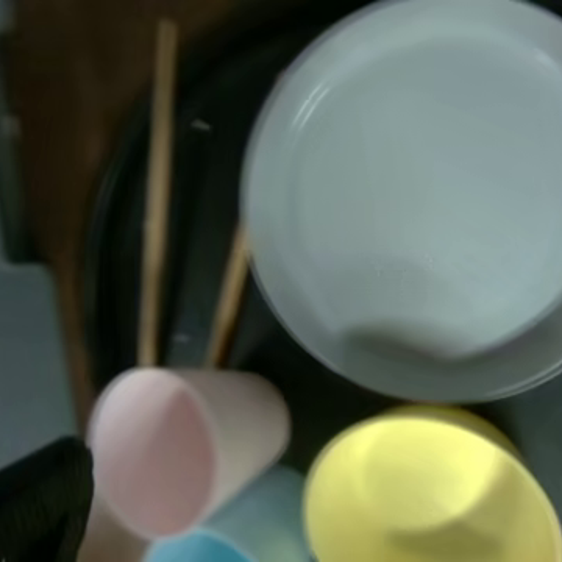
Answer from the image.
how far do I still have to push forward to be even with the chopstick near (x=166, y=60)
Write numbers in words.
Twenty-five centimetres
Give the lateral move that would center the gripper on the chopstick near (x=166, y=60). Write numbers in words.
Left ten centimetres
